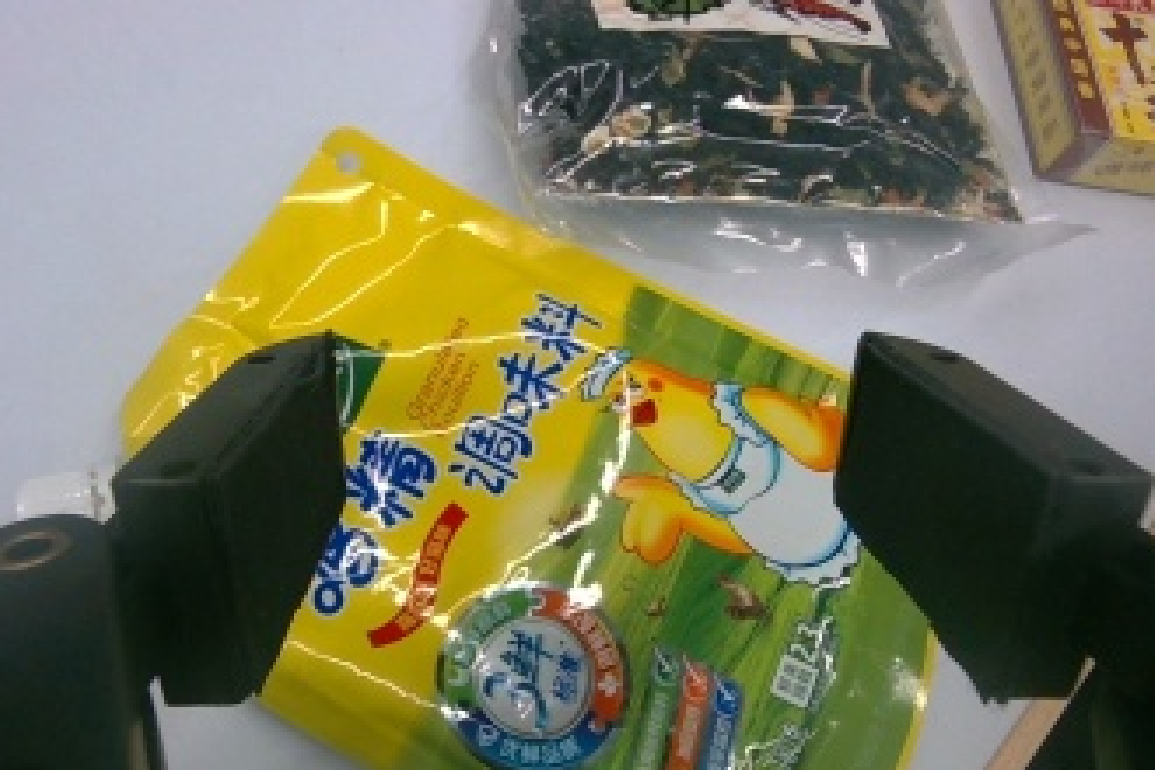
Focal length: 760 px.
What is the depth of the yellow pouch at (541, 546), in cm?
17.9
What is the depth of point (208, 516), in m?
0.073
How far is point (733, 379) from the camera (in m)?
0.201
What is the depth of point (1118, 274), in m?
0.256
